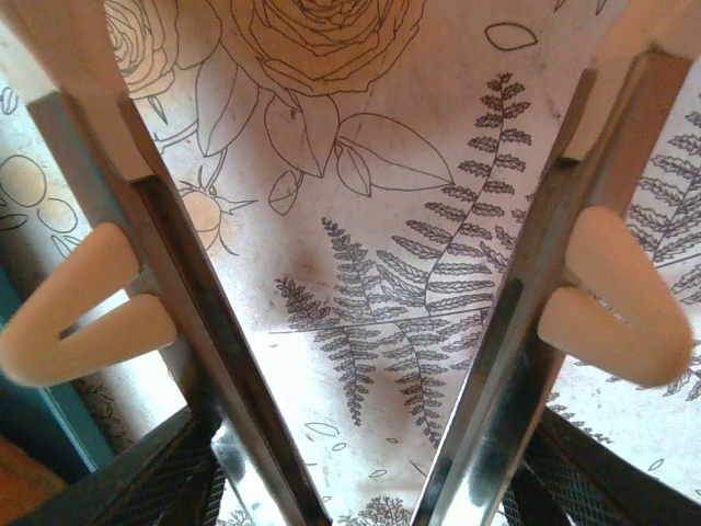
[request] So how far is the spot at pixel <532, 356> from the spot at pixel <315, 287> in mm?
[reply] That's roughly 52 mm.
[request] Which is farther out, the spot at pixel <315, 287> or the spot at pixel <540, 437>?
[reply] That's the spot at pixel <315, 287>.
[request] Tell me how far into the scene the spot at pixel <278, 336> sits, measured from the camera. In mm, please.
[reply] It's about 109 mm away.
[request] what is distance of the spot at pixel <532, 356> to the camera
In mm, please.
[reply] 66 mm or so.
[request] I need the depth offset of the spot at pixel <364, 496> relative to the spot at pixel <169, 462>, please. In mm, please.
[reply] by 68 mm
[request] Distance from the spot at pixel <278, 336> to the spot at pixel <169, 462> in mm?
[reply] Around 47 mm.
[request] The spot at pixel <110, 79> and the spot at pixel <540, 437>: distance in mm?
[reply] Approximately 87 mm.
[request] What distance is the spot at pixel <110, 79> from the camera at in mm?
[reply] The depth is 61 mm.
